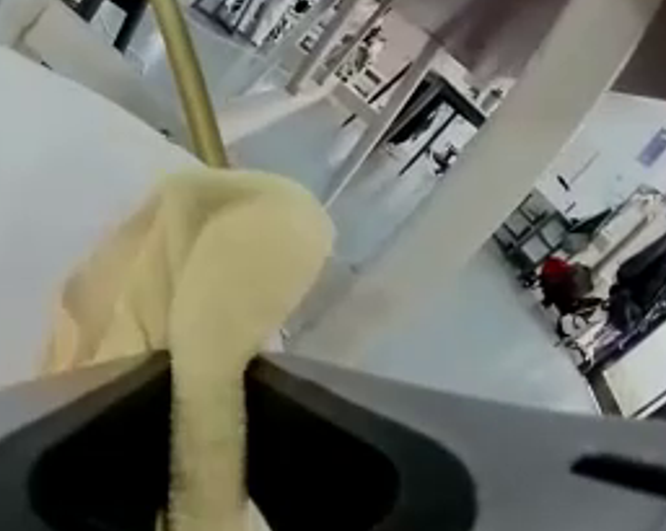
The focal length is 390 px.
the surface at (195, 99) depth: 161 mm
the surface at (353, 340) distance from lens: 302 mm
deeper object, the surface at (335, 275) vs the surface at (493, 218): The surface at (335, 275)
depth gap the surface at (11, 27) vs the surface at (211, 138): 43 mm
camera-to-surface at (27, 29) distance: 215 mm
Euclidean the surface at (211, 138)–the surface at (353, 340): 190 mm
